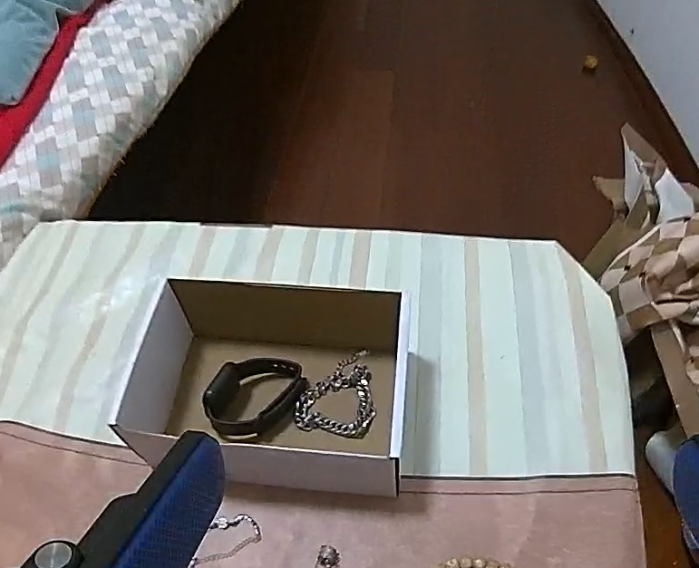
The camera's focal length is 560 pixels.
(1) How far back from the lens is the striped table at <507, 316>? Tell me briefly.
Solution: Somewhere near 0.431 meters.
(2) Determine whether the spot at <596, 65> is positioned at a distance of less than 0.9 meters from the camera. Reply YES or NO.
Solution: NO
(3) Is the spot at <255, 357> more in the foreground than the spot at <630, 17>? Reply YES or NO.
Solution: YES
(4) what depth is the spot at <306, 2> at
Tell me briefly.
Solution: Roughly 1.960 meters.
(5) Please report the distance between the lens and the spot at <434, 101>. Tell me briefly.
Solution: About 1.443 meters from the camera.
